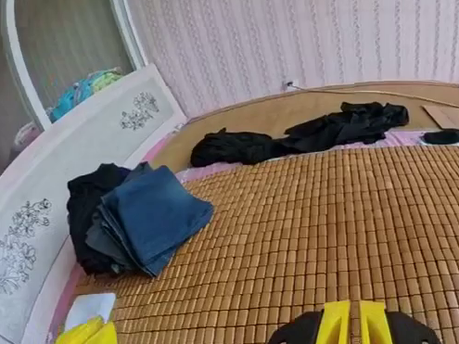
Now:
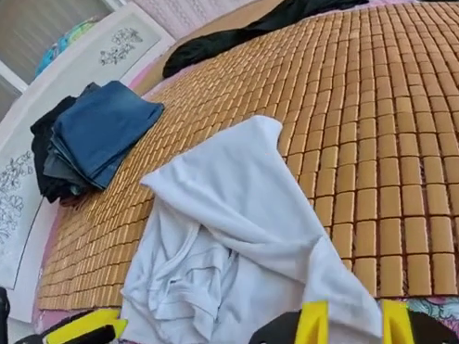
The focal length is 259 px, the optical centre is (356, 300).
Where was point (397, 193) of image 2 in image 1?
[452, 332]
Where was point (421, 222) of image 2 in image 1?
out of view
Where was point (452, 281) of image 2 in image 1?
out of view
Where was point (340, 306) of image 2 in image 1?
out of view
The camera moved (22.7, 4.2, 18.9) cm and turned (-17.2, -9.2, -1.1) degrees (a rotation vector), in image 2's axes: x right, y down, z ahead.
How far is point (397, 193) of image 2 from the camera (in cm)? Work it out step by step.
Same point in image 1: (452, 332)
Lens distortion: too large to triangulate
Depth ≈ 27.4 cm
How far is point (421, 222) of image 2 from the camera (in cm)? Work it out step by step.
Same point in image 1: out of view, so can't triangulate
Depth ≈ 26.0 cm
